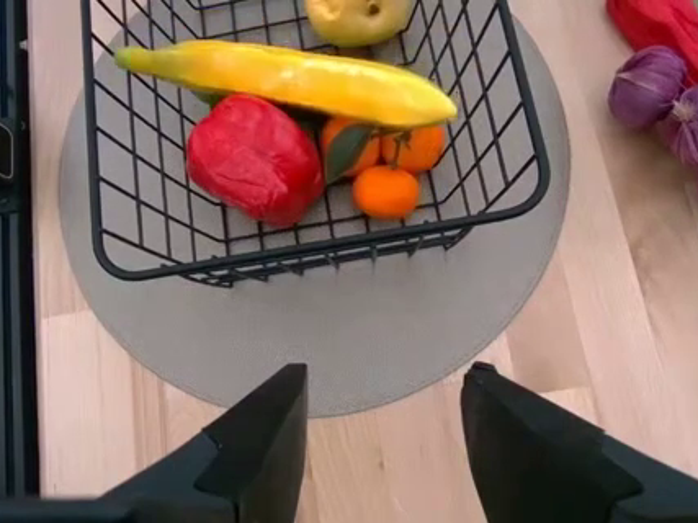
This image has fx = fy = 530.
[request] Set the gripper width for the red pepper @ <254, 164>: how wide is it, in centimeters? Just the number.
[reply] 8.3
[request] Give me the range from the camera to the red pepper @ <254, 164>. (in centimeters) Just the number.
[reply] 31.7
